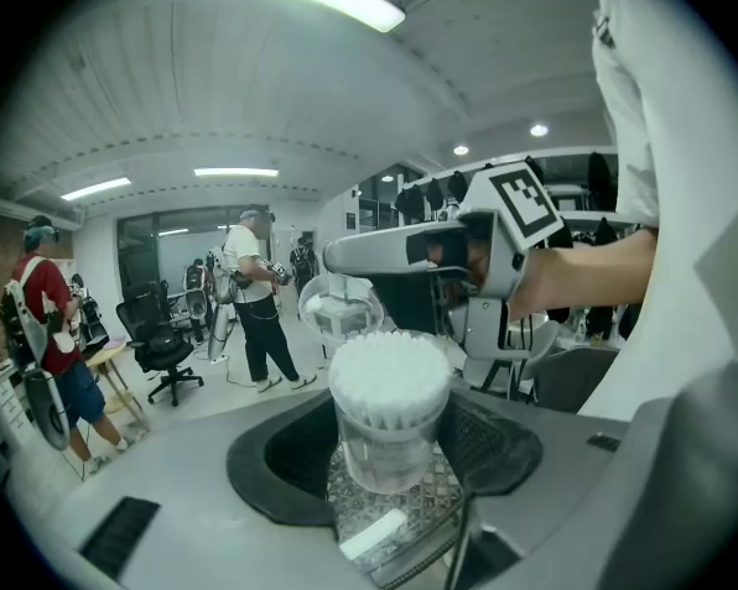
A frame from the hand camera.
What's the distance to point column 243, row 186 from the camera position?
(1) 3273 mm
(2) 1568 mm
=> (1) 3273 mm
farther from camera: point column 245, row 371 or point column 414, row 141?
(1) point column 414, row 141
(2) point column 245, row 371
=> (1) point column 414, row 141
Checking: how far is point column 539, row 236 from my camera right now?
(1) 149 mm
(2) 97 mm
(3) 228 mm
=> (2) 97 mm
Give the 3D distance separating point column 243, row 186 and point column 494, row 386.
(1) 8737 mm
(2) 2887 mm
(3) 5022 mm
=> (3) 5022 mm
What's the camera depth reading for point column 494, row 386?
(1) 1509 mm
(2) 864 mm
=> (2) 864 mm
In this picture, how far from the camera is point column 398, row 291?
(1) 150 mm
(2) 92 mm
(3) 244 mm
=> (1) 150 mm
Depth estimate for point column 437, row 324, please.
(1) 53 mm
(2) 90 mm
(3) 31 mm
(4) 152 mm
=> (4) 152 mm
